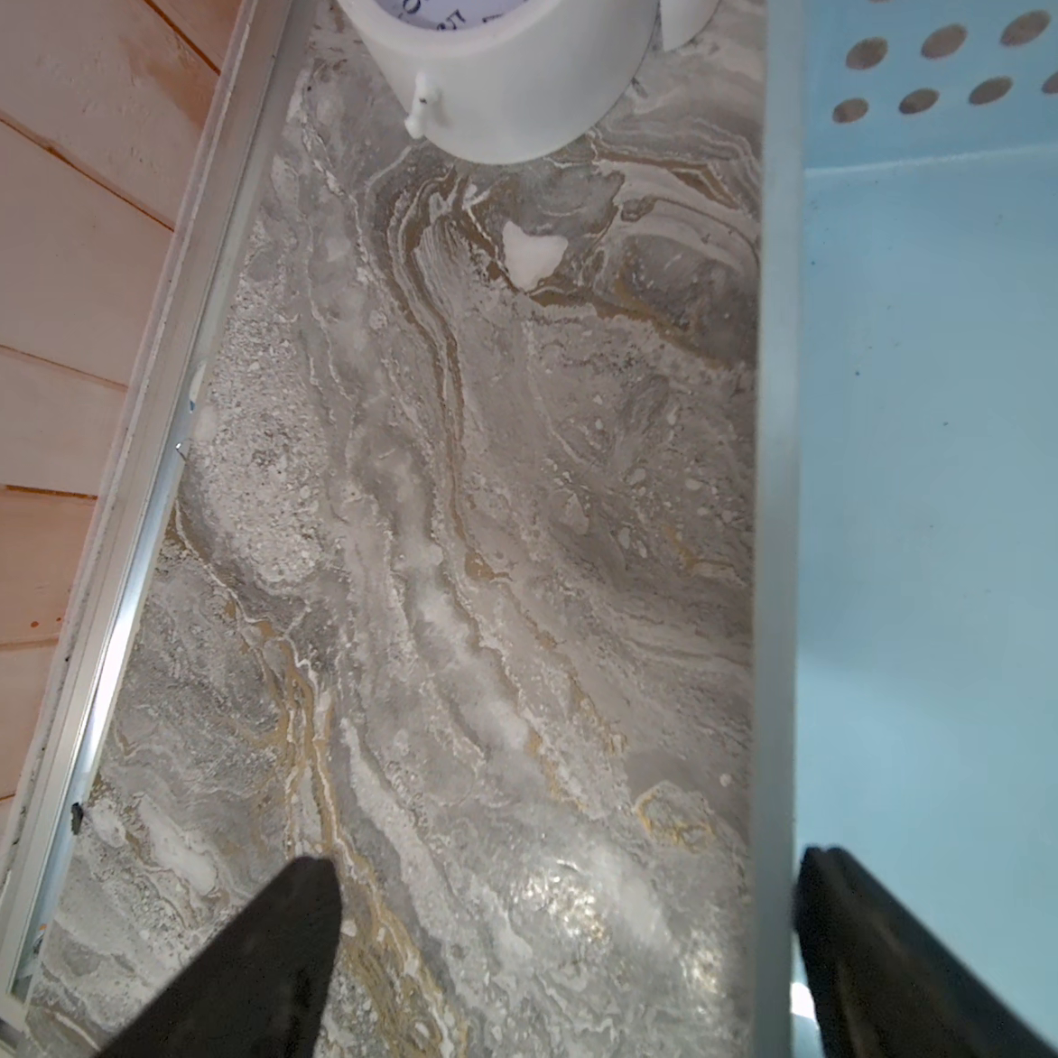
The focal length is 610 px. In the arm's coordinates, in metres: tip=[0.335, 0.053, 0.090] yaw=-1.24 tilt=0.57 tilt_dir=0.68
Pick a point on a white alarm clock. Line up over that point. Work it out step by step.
White alarm clock: at (507, 59)
Spot straight below the gripper: (628, 735)
Offset right in the image ≈ -0.025 m
Offset up in the image ≈ 0.164 m
Image right, in the arm's axes = (cos(yaw), sin(yaw)) = (cos(-1.24), sin(-1.24)) = (0.325, -0.946)
Image up, in the arm's axes = (-sin(yaw), cos(yaw)) = (0.946, 0.325)
Move = offset right × image right + offset up × image up = -0.025 × (0.325, -0.946) + 0.164 × (0.946, 0.325) = (0.147, 0.077) m
Goal = tip + move = (0.335, 0.053) + (0.147, 0.077) = (0.482, 0.130) m
Distance to move = √(0.147² + 0.077²) = 0.166 m
Lined up before the move (within 0.02 m)? 0.166 ≥ 0.02, so no
